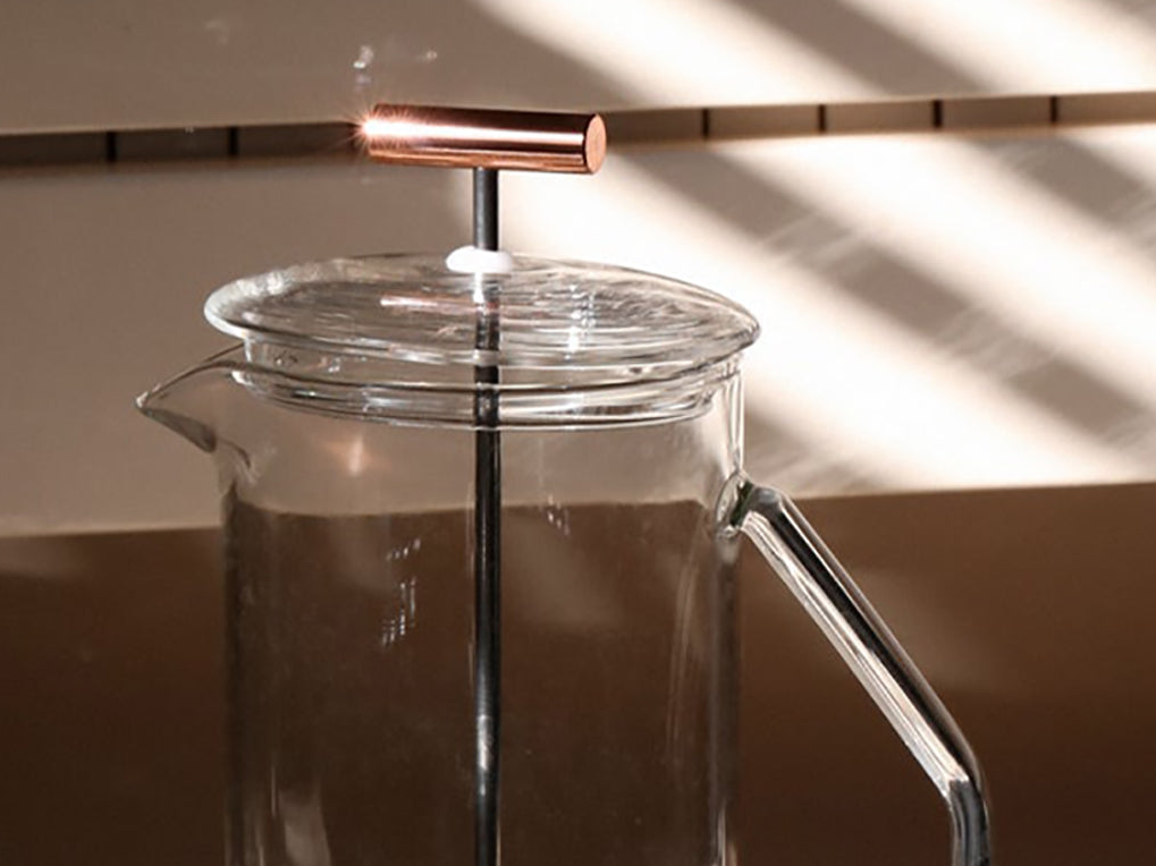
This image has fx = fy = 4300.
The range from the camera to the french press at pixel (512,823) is 80 cm.
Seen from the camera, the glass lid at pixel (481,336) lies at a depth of 73 cm.
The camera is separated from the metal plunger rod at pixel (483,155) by 73 cm.
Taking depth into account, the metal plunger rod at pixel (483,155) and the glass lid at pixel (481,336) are 3 cm apart.
